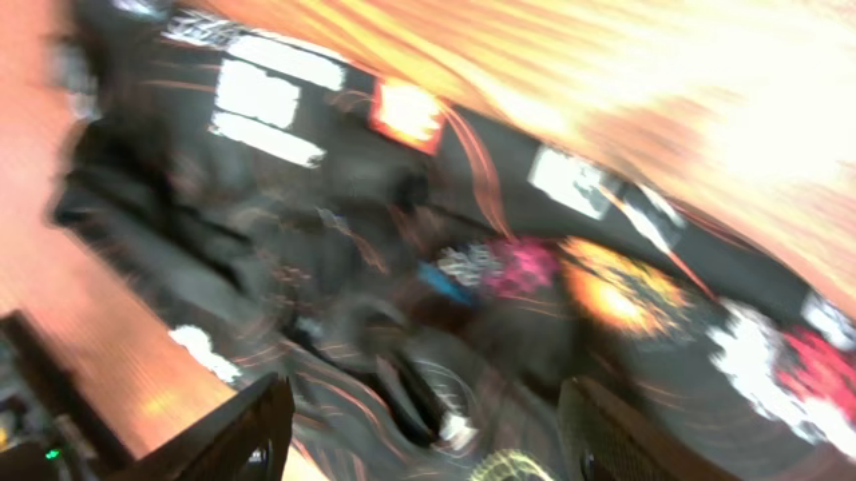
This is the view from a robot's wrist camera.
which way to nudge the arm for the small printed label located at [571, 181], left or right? right
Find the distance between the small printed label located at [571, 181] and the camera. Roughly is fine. about 0.17 meters
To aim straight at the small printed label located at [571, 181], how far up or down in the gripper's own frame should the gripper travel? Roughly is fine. 0.02 meters up
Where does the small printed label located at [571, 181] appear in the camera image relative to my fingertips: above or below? above
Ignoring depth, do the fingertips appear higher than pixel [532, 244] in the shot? no
